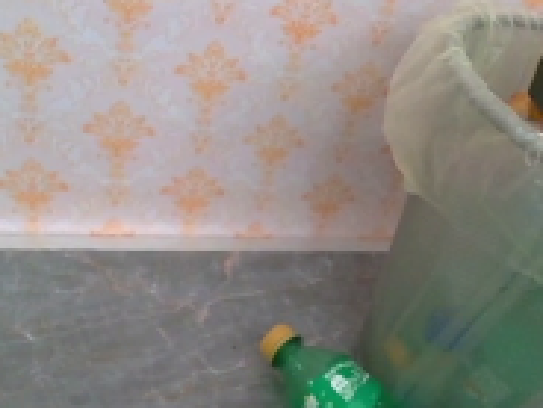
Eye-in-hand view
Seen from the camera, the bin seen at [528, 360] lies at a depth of 386 mm.
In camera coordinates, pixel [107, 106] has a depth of 579 mm.
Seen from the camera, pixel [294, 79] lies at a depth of 602 mm.
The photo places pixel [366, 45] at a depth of 598 mm.
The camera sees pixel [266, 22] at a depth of 566 mm.
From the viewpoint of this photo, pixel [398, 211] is 725 mm away.
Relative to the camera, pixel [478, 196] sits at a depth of 362 mm.
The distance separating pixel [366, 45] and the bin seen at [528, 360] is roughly 326 mm.
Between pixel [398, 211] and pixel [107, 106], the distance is 327 mm.
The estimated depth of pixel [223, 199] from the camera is 664 mm.
